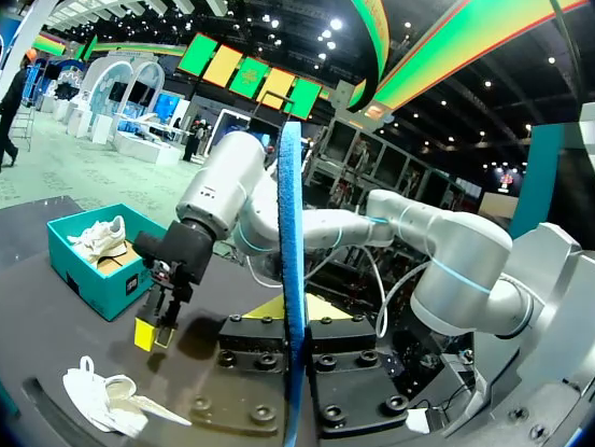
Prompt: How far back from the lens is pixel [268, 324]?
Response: about 3.3 inches

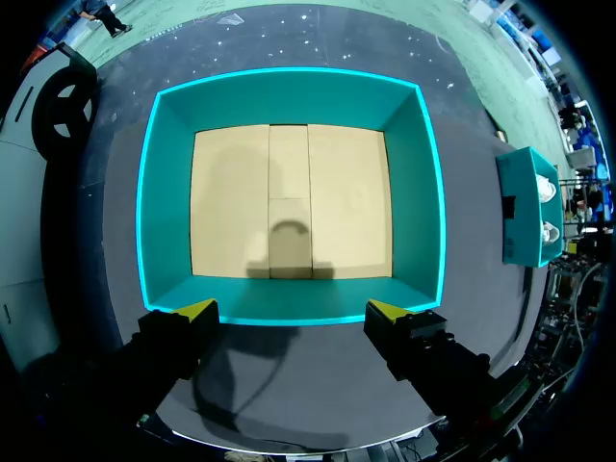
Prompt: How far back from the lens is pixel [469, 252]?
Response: about 13.6 inches

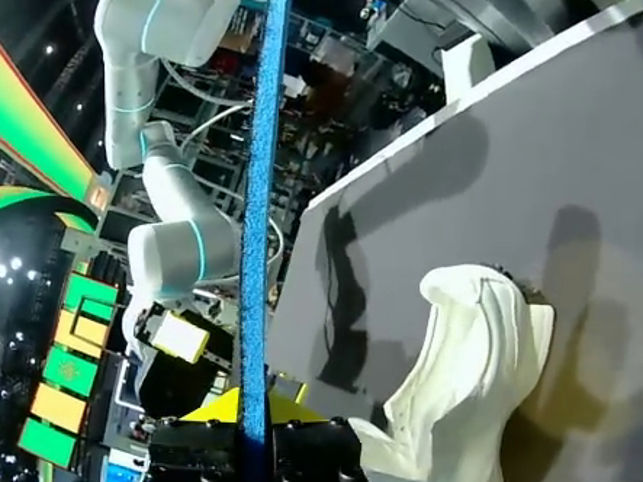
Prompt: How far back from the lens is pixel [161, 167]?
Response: about 19.5 inches

